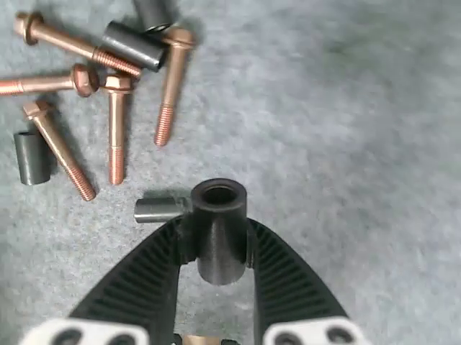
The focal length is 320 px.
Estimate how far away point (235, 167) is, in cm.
23.4
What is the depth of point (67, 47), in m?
0.195
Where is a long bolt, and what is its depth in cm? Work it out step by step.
Position in the image: (180, 39)
Edges: (157, 122), (181, 28)
Apparent span = sqrt((181 - 157)^2 + (122 - 28)^2) = 97 px
Real span ≈ 6.0 cm
Depth = focal length * real span / apparent span = 320 * 6.0 / 97 = 19.8 cm
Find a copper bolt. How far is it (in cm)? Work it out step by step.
Position in the image: (36, 111)
Edges: (32, 102), (95, 193)
Apparent span = sqrt((95 - 32)^2 + (193 - 102)^2) = 111 px
Real span ≈ 7.2 cm
Depth = focal length * real span / apparent span = 320 * 7.2 / 111 = 20.8 cm
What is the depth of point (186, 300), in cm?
26.9
